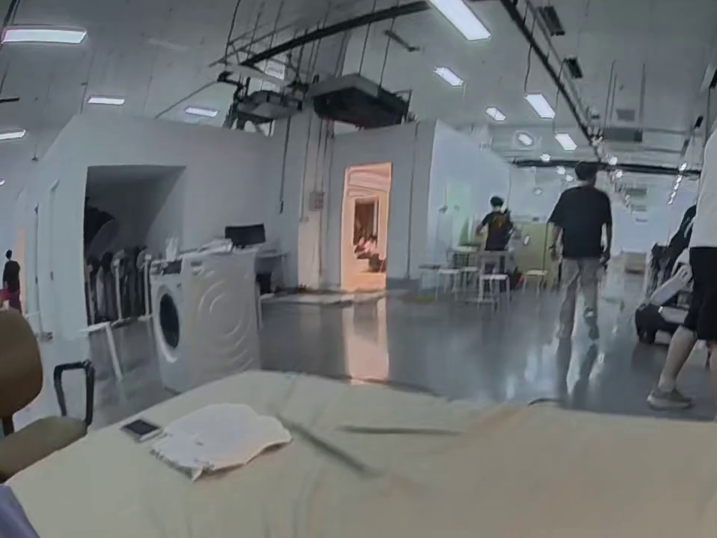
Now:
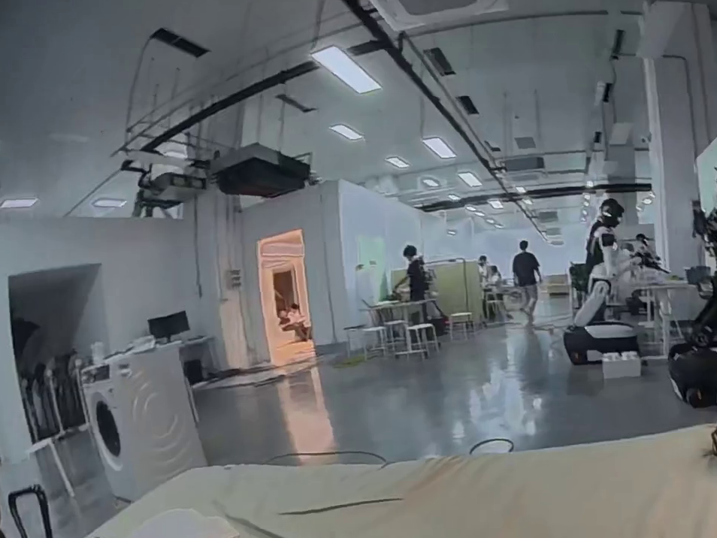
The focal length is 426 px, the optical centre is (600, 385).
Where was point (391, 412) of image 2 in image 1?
[451, 354]
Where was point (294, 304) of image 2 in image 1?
[372, 235]
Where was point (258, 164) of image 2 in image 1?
[357, 94]
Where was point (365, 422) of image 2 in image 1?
[424, 359]
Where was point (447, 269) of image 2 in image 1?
[530, 226]
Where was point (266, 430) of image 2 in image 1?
[325, 350]
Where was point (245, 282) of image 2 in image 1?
[327, 205]
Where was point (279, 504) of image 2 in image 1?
[336, 418]
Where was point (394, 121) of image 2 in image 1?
[498, 72]
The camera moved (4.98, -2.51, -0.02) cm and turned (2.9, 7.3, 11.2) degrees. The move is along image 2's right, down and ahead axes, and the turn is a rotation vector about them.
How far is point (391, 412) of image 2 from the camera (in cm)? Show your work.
Same point in image 1: (451, 354)
Lens distortion: too large to triangulate
Estimated depth ≈ 300.2 cm
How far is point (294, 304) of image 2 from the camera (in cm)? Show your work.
Same point in image 1: (372, 235)
Lens distortion: too large to triangulate
Estimated depth ≈ 585.7 cm
